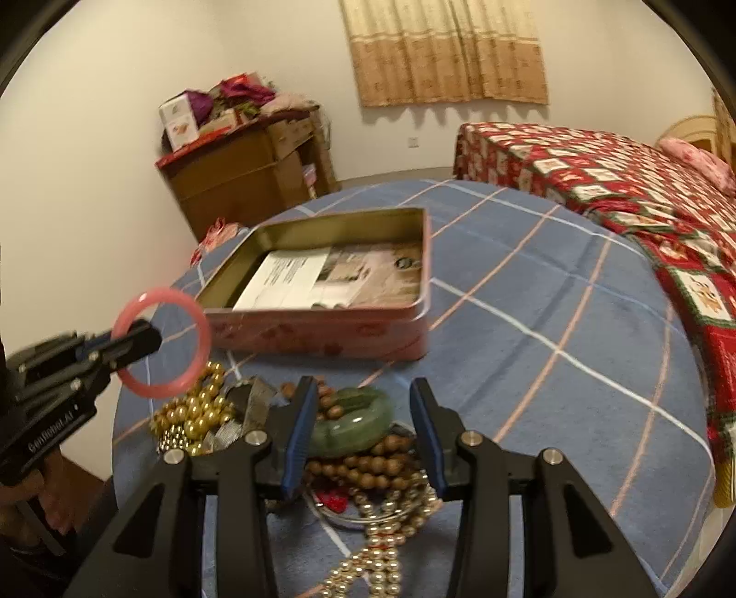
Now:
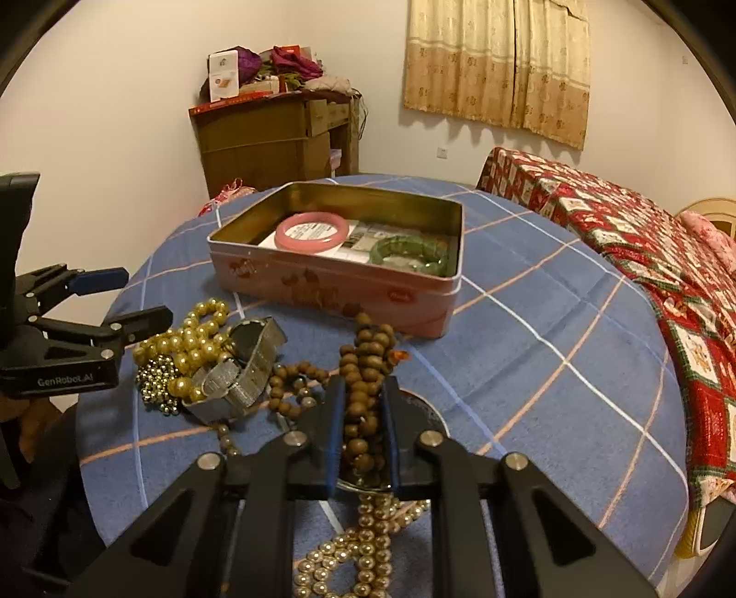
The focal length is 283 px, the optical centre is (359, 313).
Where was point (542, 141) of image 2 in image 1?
[506, 105]
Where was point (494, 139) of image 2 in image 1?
[459, 115]
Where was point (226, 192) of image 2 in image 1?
[211, 234]
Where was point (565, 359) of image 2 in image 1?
[557, 347]
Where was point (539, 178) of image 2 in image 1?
[510, 146]
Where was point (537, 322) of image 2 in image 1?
[523, 314]
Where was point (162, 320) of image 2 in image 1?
moved
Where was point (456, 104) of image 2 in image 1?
[413, 90]
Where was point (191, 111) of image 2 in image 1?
[157, 164]
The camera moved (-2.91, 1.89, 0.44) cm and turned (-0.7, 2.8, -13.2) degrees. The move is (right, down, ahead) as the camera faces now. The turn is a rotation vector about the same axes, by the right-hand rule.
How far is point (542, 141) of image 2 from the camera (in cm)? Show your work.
Match in image 1: (506, 105)
Lens distortion: too large to triangulate
Estimated depth ≈ 159.1 cm
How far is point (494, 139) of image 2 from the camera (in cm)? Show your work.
Match in image 1: (459, 115)
Lens distortion: too large to triangulate
Estimated depth ≈ 172.5 cm
